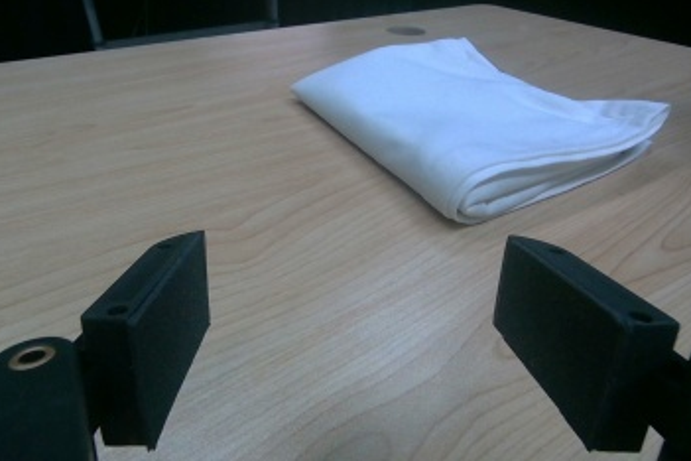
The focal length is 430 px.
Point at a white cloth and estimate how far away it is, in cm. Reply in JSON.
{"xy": [487, 140], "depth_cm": 22.5}
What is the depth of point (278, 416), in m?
0.133
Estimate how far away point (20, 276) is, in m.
0.181
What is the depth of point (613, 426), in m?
0.067
